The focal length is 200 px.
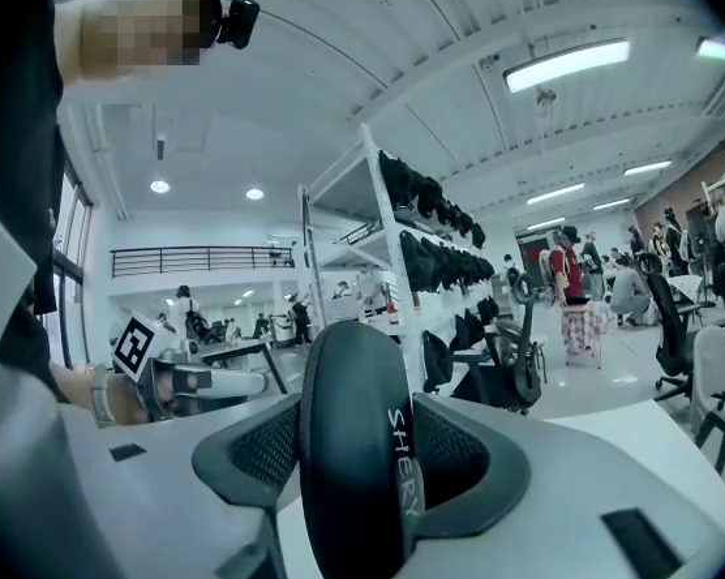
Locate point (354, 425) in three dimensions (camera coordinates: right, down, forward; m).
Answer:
(-0.004, 0.068, 0.086)

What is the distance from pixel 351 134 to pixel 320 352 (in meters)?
2.25

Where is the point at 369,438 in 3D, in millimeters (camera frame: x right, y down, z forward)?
(4, 76, 86)

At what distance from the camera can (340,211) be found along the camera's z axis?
1425mm

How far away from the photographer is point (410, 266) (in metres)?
0.77

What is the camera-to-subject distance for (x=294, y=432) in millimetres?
88

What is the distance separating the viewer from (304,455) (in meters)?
0.08

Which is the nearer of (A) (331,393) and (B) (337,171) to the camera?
(A) (331,393)

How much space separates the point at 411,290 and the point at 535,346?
0.96 m

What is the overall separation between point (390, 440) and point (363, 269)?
1.52 metres

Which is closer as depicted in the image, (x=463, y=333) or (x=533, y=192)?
(x=463, y=333)

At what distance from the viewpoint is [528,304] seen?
2.930 feet

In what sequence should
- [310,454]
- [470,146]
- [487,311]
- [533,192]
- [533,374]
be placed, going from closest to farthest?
[310,454] → [533,374] → [487,311] → [470,146] → [533,192]

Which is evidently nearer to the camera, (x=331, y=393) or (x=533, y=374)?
(x=331, y=393)

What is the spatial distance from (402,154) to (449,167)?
2.953 feet

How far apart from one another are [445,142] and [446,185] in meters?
0.95

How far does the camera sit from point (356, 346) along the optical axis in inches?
4.10

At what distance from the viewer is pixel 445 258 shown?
89.8 cm

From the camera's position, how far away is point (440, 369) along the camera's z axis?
695 millimetres

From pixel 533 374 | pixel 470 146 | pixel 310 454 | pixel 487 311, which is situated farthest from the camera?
pixel 470 146

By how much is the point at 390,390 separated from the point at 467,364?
118.1cm

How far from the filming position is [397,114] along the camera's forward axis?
162.3cm

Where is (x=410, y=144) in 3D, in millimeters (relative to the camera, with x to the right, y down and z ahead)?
(582, -1803, 2097)
